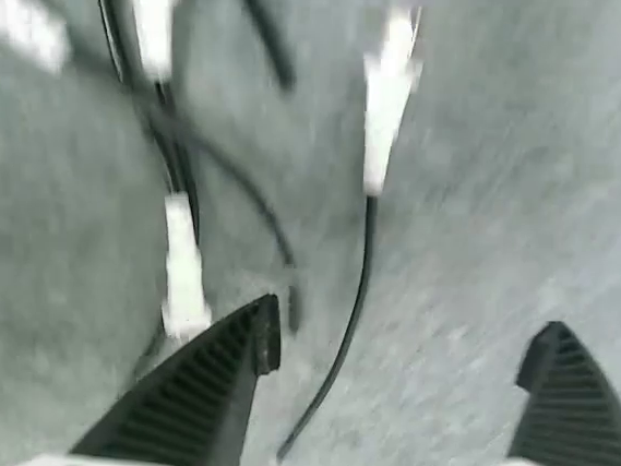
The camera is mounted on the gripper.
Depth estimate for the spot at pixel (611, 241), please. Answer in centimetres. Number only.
21.5

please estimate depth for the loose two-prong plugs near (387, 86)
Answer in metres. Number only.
0.164

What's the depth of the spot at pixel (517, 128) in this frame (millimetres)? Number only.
185

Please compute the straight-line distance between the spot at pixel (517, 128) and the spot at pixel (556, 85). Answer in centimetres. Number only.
2.0

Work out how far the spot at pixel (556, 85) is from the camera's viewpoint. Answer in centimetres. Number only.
18.2

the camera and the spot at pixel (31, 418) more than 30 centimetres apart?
No

